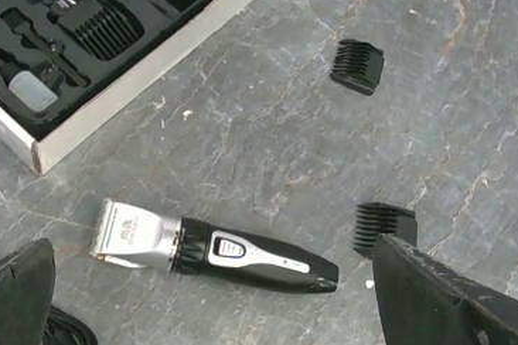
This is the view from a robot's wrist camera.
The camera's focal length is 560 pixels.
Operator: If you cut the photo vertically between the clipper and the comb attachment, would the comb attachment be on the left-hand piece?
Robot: no
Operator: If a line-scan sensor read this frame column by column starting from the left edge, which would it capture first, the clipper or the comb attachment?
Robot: the clipper
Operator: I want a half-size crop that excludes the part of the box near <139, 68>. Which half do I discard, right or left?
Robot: left
